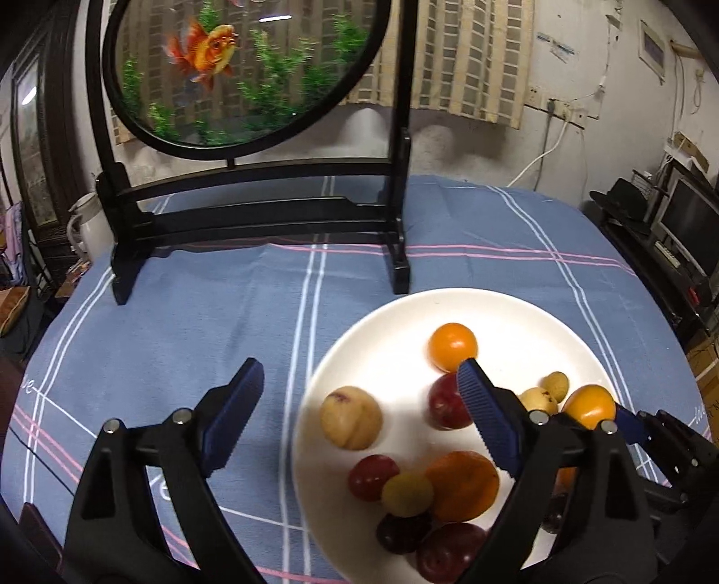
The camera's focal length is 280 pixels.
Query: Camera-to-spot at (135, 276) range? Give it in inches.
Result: 10.5 inches.
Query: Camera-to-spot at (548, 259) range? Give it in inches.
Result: 11.7 inches.
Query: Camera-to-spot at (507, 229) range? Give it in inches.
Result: 13.5 inches.
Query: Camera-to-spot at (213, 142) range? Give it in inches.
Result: 8.7 inches.
